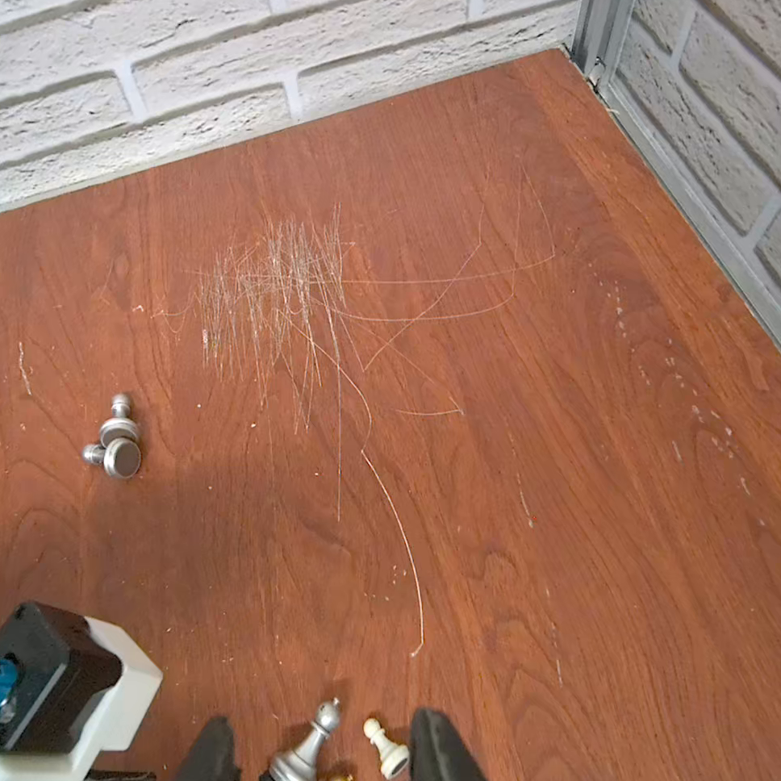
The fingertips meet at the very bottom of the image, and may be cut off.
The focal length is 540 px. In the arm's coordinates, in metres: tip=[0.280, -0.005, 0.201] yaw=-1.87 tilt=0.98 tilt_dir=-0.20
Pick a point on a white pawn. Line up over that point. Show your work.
White pawn: pixel (390, 751)
Where the gripper would land: (385, 758)
Gap right in the picture ≈ 0.002 m
Gap up in the picture ≈ 0.003 m
Picture right, in the arm's axes = (cos(yaw), sin(yaw)) = (cos(-1.87), sin(-1.87)) = (-0.295, -0.956)
Picture up, in the arm's axes = (-sin(yaw), cos(yaw)) = (0.956, -0.295)
Move = gap right · picture right + gap up · picture up = 0.002 · (-0.295, -0.956) + 0.003 · (0.956, -0.295) = (0.002, -0.003) m
Goal = tip + move = (0.280, -0.005) + (0.002, -0.003) = (0.282, -0.008) m
Distance to move = √(0.002² + (-0.003)²) = 0.004 m
Lined up already (within 0.02 m)? 0.004 < 0.02, so yes
